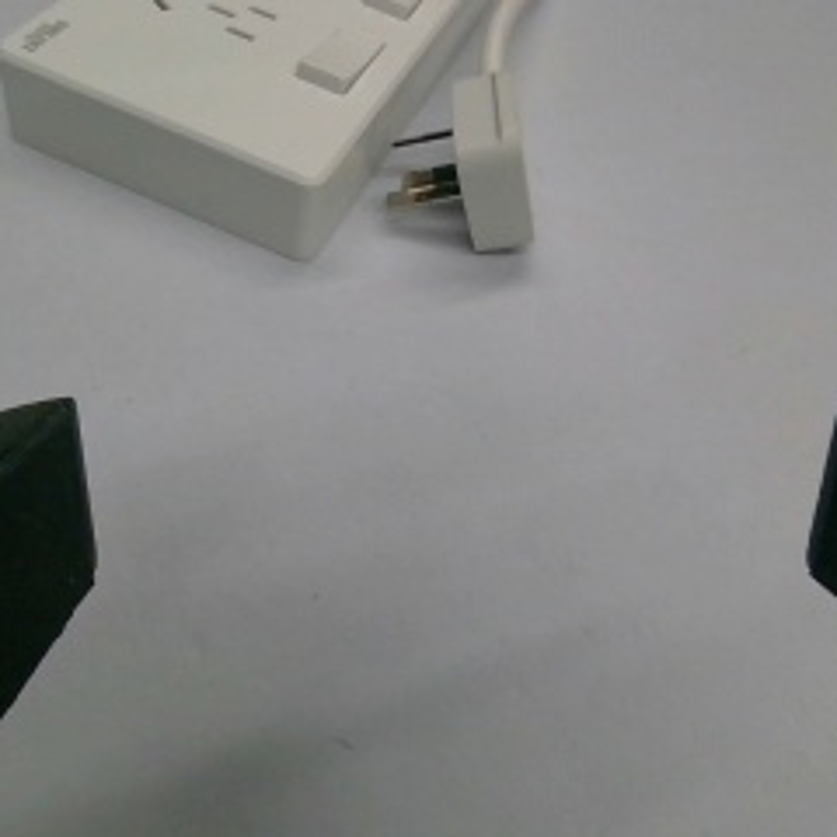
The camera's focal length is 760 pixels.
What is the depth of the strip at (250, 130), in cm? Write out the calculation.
Physical size ≈ 10.1 cm
Edges: (12, 130), (402, 130)
Size in the image = 402 - 12 = 390 px
Distance from the camera = focal length × physical size / size in the image = 760 × 10.1 / 390 = 19.7 cm
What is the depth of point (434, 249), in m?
0.200
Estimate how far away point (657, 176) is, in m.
0.238
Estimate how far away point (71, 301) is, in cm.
16.9
